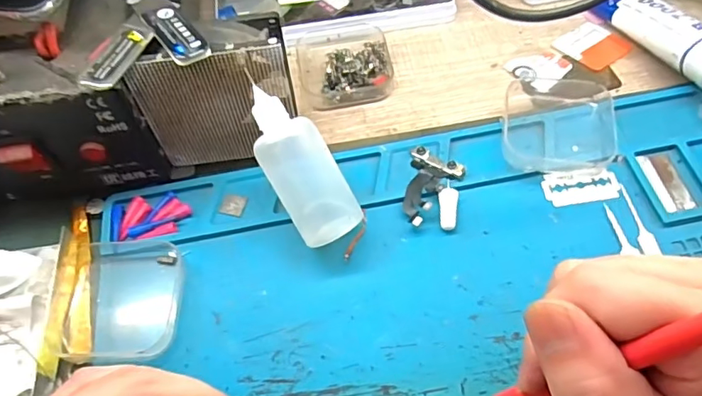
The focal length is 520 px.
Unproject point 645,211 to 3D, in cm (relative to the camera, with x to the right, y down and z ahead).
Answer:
(16.4, 0.8, 28.8)

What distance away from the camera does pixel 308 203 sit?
274 millimetres

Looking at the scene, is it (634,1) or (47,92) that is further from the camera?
(634,1)

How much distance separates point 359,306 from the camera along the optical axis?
274 millimetres

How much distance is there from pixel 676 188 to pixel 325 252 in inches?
8.02

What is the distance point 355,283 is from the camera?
281 millimetres

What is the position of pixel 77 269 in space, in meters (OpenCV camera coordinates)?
(-0.153, 0.040, 0.294)

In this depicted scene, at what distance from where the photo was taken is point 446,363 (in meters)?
0.26

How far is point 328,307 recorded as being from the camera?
275 millimetres

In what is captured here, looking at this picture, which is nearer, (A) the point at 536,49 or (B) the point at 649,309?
(B) the point at 649,309

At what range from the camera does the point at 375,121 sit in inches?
13.66

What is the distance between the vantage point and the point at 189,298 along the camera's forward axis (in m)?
0.28

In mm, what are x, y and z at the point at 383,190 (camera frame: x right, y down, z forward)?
(19, -4, 308)

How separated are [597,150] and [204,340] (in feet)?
0.81

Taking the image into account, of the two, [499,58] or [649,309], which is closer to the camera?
[649,309]

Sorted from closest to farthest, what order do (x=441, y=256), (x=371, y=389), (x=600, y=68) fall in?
(x=371, y=389), (x=441, y=256), (x=600, y=68)

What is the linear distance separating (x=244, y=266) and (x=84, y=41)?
141mm

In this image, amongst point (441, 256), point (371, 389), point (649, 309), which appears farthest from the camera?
point (441, 256)

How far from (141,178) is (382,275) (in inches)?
6.05

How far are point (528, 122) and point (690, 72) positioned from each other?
4.00 inches

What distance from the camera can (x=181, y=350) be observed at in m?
0.27

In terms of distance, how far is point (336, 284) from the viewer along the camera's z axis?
11.08 inches

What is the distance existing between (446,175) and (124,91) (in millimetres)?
179
